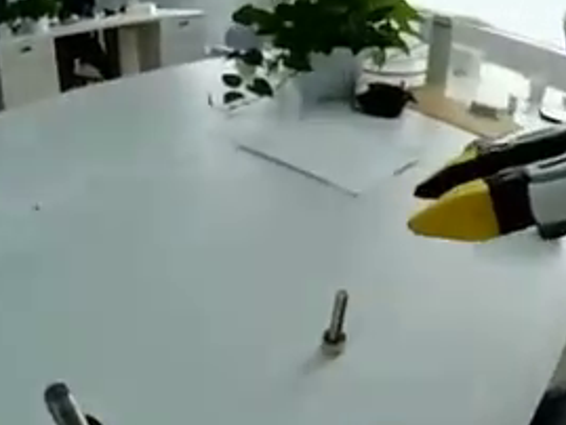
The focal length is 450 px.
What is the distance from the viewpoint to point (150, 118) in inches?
33.36

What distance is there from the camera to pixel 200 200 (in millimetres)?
563

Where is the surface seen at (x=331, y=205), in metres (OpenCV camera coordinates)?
(0.062, -0.010, 0.570)

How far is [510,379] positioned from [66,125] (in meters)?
0.868

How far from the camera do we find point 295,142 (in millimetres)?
758

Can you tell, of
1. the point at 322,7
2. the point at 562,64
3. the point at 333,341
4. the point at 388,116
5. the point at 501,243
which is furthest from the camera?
the point at 562,64

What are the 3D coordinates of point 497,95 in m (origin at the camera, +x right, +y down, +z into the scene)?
(0.678, -0.373, 1.255)

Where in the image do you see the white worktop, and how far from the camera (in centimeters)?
[118,224], 50.7 centimeters

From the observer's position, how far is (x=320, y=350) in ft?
1.174

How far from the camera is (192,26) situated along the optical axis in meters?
3.238

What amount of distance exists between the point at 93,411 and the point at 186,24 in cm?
338.9

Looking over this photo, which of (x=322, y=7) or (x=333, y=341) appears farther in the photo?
(x=322, y=7)

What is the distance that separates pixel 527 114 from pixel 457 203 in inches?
44.39

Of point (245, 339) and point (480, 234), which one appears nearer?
point (480, 234)

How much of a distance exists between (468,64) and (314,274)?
133.1cm

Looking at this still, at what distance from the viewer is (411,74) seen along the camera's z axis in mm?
1306

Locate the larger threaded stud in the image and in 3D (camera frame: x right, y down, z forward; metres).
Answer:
(70,415), at (-0.126, 0.121, 0.225)

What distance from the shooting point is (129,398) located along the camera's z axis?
0.980ft

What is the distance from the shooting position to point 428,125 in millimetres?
908
